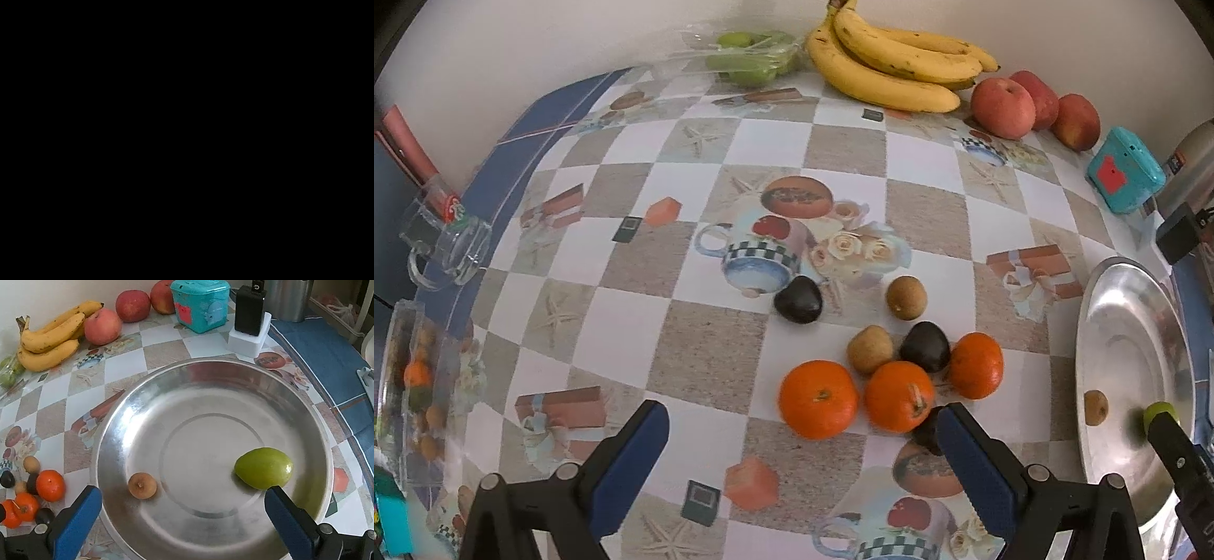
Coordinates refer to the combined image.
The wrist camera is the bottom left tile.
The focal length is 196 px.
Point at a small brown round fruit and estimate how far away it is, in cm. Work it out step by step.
Pixel: (142, 485)
Endpoints: (131, 475), (152, 496)
Size in pixels = √((152 - 131)² + (496 - 475)²) = 30 px
Actual size ≈ 2.7 cm
Distance = focal length · actual size / size in pixels = 196 · 2.7 / 30 = 17.6 cm
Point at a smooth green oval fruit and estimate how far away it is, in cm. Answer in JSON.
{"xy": [263, 468], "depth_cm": 15.3}
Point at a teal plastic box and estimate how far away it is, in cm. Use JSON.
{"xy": [200, 303], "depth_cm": 24.7}
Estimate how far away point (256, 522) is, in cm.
16.0
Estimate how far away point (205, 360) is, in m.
0.218
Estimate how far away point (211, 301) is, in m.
0.250
